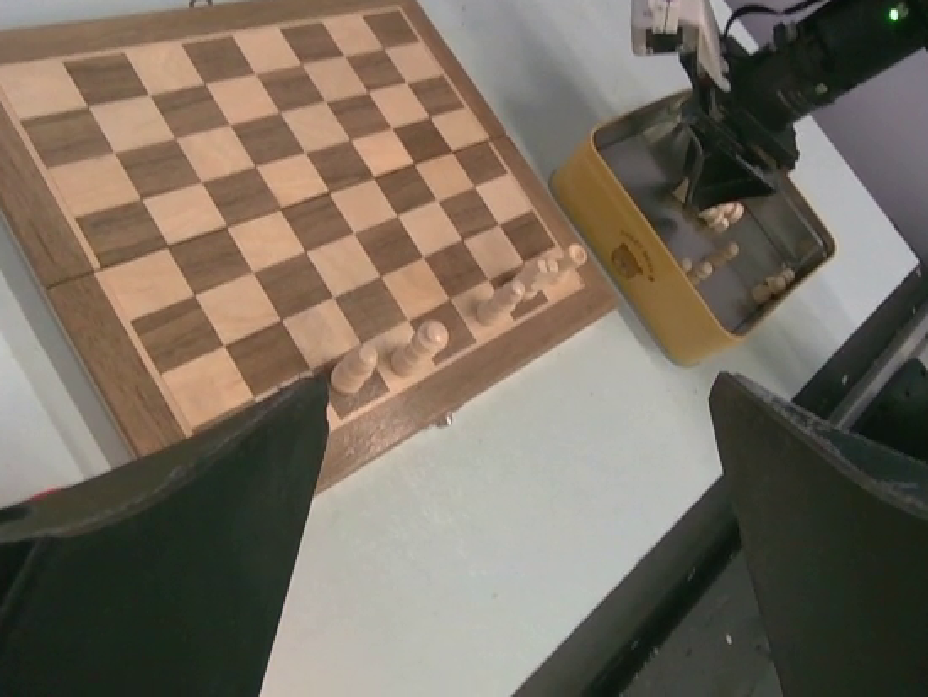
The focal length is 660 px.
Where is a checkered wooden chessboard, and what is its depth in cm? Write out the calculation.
Pixel: (243, 189)
Endpoints: (159, 13), (409, 434)
Size in pixels = sqrt((409 - 159)**2 + (434 - 13)**2) = 490 px
Real size ~ 28.2 cm
Depth = focal length * real size / size in pixels = 660 * 28.2 / 490 = 38.0 cm
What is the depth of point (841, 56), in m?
0.401
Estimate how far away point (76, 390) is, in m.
0.305
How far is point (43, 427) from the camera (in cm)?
29.4
